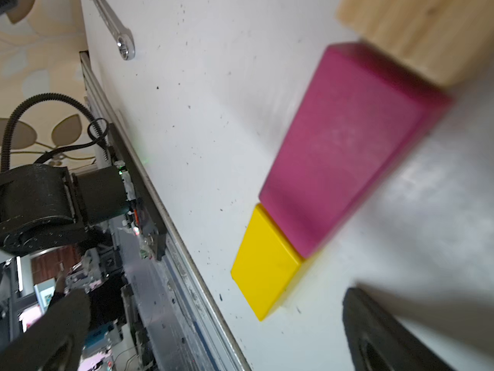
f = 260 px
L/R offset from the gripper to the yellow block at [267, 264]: Right 0.9 inches.
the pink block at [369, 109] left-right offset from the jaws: Right 1.5 inches.
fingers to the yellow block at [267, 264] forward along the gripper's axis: 0.6 inches.
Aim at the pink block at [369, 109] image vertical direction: Up.
